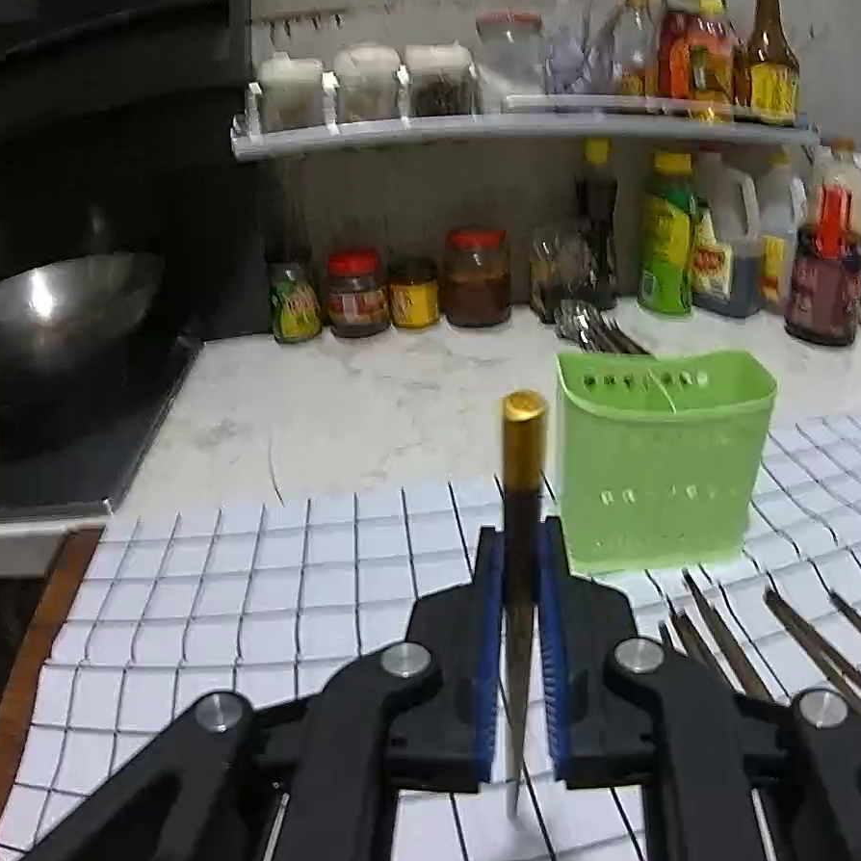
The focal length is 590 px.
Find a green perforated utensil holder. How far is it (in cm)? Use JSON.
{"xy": [661, 441], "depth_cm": 35.2}
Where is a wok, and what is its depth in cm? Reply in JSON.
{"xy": [93, 311], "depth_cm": 51.5}
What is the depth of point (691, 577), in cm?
38.1
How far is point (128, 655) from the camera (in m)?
0.30
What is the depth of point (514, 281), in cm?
87.5
